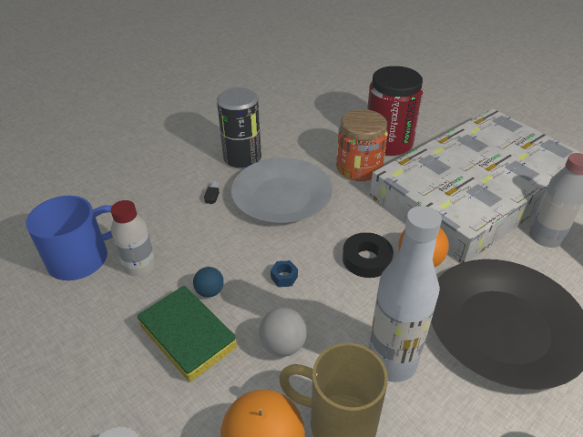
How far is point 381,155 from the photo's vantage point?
0.84 meters

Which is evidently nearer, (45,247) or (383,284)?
(383,284)

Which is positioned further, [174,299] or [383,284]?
[174,299]

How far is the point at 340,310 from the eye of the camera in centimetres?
67.8

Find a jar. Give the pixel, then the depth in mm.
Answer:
(361, 144), 817 mm

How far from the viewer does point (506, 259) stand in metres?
0.74

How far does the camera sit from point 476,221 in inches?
28.50

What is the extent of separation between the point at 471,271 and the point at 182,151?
1.736 ft

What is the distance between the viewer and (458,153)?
841 mm

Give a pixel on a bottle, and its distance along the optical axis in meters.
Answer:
[561, 201], 0.704 meters

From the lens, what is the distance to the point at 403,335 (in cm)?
54.1

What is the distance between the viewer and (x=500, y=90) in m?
1.09

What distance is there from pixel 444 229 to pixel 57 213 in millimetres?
540

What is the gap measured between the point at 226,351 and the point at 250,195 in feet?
0.95

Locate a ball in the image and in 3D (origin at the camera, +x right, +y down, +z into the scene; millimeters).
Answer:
(282, 331), at (-10, 128, 594)

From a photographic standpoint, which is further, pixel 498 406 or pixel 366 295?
pixel 366 295

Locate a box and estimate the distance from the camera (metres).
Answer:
(474, 179), 0.791 metres

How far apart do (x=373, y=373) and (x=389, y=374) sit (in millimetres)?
71

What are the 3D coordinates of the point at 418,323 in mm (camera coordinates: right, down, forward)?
(128, 106, 528)

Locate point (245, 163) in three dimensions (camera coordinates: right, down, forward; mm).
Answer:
(-78, -93, 888)

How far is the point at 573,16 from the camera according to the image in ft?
4.48
